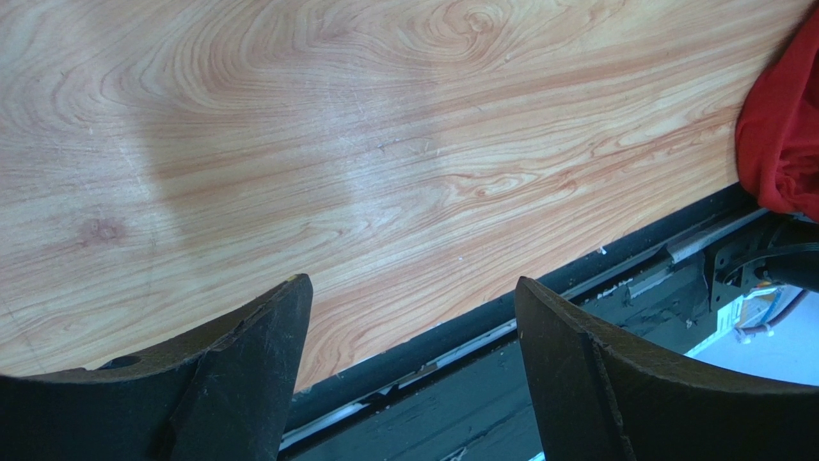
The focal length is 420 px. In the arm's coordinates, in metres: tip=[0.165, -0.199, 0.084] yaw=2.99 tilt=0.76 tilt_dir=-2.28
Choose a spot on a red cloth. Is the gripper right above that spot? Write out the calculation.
Red cloth: pixel (784, 125)
Spot straight below the gripper: (346, 236)
Gap right in the image ≈ 0.346 m
Gap up in the image ≈ 0.062 m
Image right, in the arm's axes = (cos(yaw), sin(yaw)) = (cos(2.99), sin(2.99)) = (-0.989, 0.151)
Image up, in the arm's axes = (-sin(yaw), cos(yaw)) = (-0.151, -0.989)
Move = gap right × image right + gap up × image up = 0.346 × (-0.989, 0.151) + 0.062 × (-0.151, -0.989) = (-0.352, -0.009) m
Target = tip + move = (0.165, -0.199) + (-0.352, -0.009) = (-0.187, -0.208) m
Distance to move = √((-0.352)² + (-0.009)²) = 0.352 m
Lined up (within 0.02 m)? 0.352 ≥ 0.02, so no
